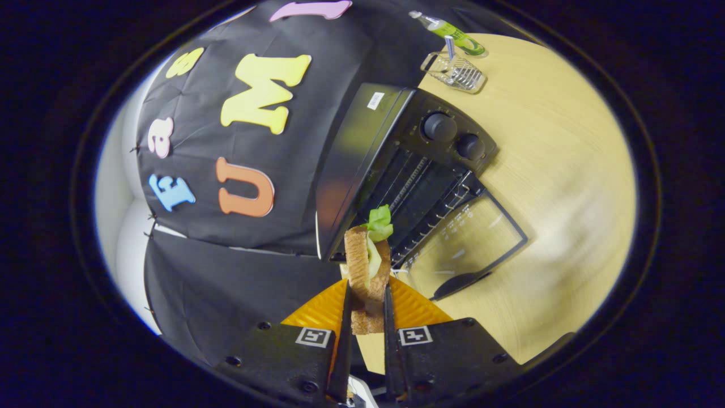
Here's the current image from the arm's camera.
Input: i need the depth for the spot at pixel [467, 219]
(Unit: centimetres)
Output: about 29 centimetres
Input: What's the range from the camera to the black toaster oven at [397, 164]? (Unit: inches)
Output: about 8 inches
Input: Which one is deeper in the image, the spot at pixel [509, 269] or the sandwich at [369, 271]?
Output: the spot at pixel [509, 269]
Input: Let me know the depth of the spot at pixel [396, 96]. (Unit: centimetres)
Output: about 16 centimetres
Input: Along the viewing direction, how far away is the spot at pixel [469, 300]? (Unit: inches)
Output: about 10 inches
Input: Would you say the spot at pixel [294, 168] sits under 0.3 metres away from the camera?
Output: no
